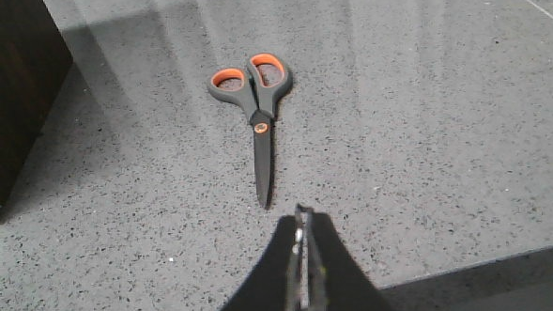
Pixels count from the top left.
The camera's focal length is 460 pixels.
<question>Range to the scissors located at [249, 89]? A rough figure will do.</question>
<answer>0.42 metres.</answer>
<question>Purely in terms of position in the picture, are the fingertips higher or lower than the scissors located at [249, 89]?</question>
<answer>Lower.</answer>
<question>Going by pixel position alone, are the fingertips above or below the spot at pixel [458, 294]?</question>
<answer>Above.</answer>
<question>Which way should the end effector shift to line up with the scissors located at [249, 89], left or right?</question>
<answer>Left.</answer>
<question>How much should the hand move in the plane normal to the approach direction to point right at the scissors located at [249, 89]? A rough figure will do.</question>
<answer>Left 0.05 metres, down 0.05 metres.</answer>
